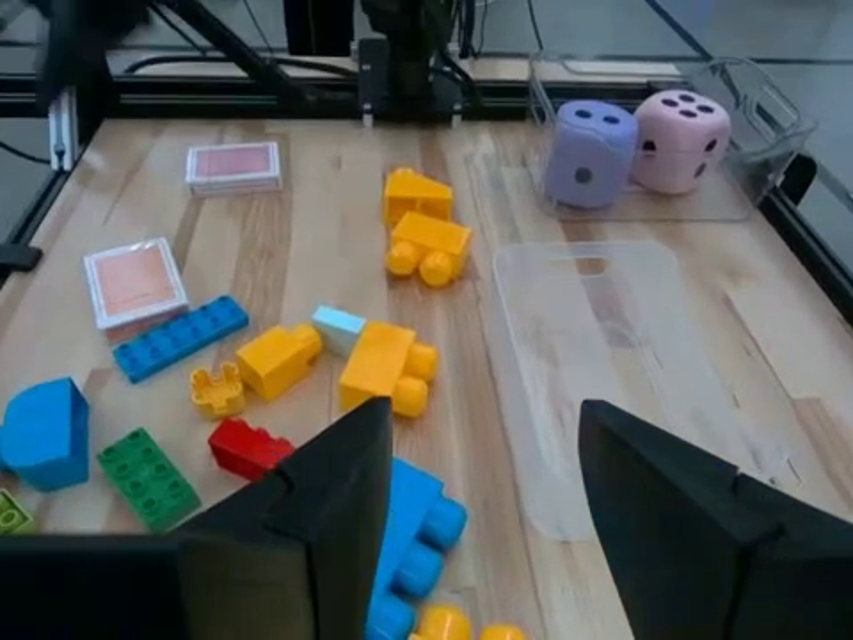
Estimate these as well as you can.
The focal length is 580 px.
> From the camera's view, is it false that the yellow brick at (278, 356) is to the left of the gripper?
No.
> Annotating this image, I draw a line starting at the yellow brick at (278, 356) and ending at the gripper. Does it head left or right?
Right.
